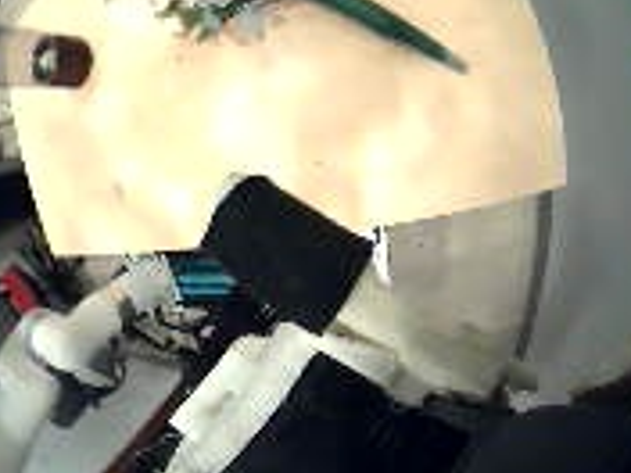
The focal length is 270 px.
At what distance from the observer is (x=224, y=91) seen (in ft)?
1.182

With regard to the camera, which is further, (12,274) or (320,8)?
(12,274)

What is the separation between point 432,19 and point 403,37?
0.205 feet

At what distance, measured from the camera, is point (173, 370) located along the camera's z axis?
164.4cm

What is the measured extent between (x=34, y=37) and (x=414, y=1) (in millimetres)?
623

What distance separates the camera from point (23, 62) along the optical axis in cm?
20.1

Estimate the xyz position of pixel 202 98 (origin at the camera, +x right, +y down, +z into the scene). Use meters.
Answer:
(-0.169, -0.220, 0.367)

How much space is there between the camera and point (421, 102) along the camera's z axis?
0.349 metres

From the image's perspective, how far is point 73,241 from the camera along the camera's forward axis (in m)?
0.534

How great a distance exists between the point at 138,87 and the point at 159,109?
0.067 meters

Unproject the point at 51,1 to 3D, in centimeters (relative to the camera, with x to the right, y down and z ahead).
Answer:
(-58.1, -56.0, 26.7)

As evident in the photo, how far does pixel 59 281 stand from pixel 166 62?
2.408 m

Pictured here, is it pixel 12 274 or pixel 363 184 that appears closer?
pixel 363 184

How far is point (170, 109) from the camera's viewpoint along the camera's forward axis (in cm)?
37.6

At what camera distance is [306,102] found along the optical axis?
36.1 centimetres

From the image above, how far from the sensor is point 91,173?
444 mm

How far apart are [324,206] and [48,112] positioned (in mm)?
692

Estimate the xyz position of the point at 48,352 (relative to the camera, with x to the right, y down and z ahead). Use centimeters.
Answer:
(-41.4, 23.1, 29.5)

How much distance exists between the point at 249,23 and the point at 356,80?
0.181 meters

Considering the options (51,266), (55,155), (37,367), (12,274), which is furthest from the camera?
(51,266)

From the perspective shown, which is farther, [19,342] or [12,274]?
[12,274]

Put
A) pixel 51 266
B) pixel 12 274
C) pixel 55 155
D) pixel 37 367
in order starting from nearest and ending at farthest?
pixel 37 367 < pixel 55 155 < pixel 12 274 < pixel 51 266

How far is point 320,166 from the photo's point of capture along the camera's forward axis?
396mm
